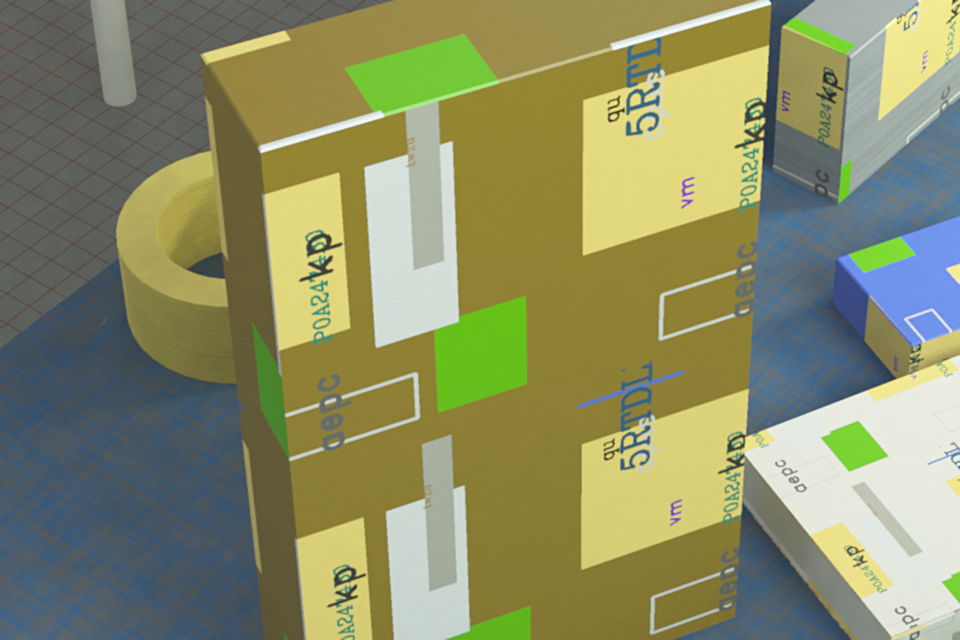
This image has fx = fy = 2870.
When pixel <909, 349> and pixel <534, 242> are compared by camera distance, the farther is pixel <909, 349>.
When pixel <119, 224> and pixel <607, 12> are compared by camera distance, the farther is pixel <119, 224>.
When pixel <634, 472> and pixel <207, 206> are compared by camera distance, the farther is pixel <207, 206>.
